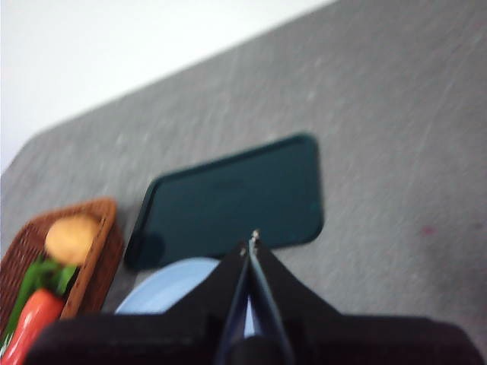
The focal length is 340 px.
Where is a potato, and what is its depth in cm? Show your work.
Location: (71, 239)
Opposite edges: (59, 262), (81, 214)
Size in the image = √((81 - 59)² + (262 - 214)²) = 53 px
True size ≈ 6.6 cm
Depth = focal length · true size / size in the image = 340 · 6.6 / 53 = 42.3 cm
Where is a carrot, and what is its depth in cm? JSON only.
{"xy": [30, 326], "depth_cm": 38.9}
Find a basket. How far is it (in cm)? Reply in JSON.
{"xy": [97, 268], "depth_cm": 40.9}
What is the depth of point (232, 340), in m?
0.087
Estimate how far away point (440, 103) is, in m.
0.383
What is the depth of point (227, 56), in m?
0.716
